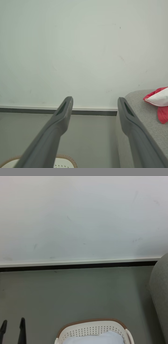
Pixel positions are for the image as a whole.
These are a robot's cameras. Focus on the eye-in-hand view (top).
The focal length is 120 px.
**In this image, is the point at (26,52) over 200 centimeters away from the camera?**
no

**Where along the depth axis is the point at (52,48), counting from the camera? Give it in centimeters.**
I'd say 71.7 centimeters.

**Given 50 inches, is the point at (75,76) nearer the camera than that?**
yes

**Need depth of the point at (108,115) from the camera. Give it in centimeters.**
That's 83.4 centimeters.

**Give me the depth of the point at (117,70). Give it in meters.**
Roughly 0.701 meters from the viewpoint.

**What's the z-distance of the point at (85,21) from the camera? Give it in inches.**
24.9 inches or so.

